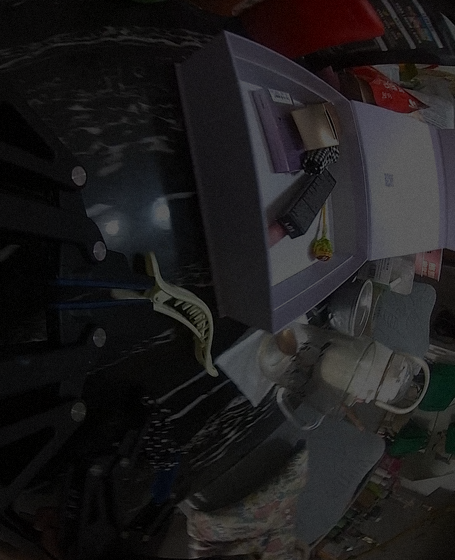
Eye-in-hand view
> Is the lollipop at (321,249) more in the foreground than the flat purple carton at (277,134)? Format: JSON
{"value": false}
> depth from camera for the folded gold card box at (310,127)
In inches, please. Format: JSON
{"value_in": 7.4}
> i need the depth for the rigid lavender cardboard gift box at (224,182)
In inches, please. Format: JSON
{"value_in": 5.9}
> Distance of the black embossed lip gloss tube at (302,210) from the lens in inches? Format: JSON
{"value_in": 8.2}
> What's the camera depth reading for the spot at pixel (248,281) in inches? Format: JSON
{"value_in": 6.6}
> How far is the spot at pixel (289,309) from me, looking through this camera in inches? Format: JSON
{"value_in": 7.8}
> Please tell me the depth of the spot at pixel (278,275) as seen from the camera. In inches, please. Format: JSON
{"value_in": 9.7}
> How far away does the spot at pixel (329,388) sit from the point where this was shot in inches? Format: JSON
{"value_in": 7.0}
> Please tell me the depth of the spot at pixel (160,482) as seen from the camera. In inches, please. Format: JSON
{"value_in": 6.3}
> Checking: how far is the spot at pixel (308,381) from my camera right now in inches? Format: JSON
{"value_in": 7.7}
